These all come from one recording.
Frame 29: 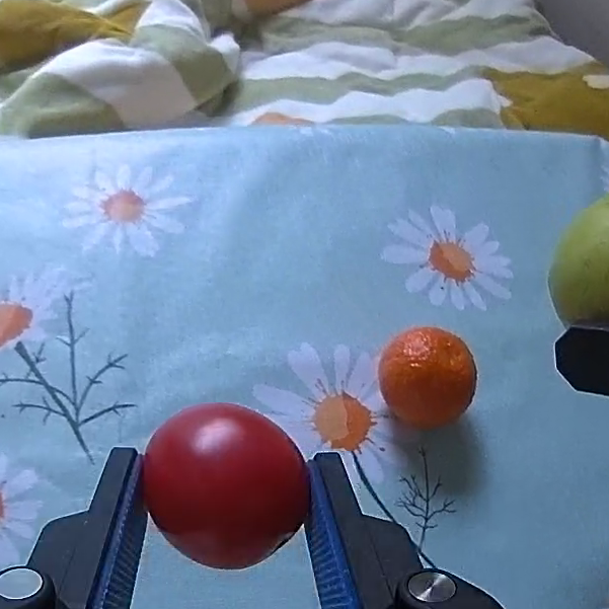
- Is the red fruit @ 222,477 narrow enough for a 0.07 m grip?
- yes
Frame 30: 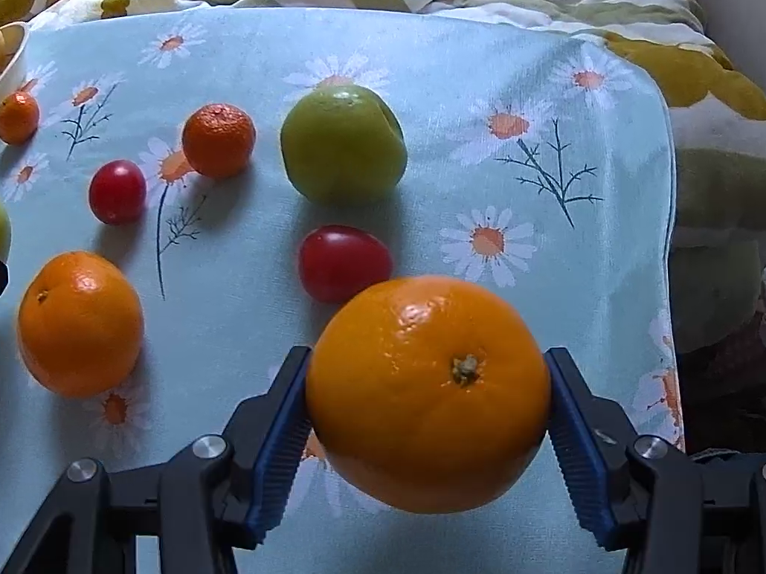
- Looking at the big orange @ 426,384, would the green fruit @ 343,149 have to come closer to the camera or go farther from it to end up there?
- closer
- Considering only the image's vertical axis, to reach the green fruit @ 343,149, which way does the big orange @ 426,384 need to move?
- up
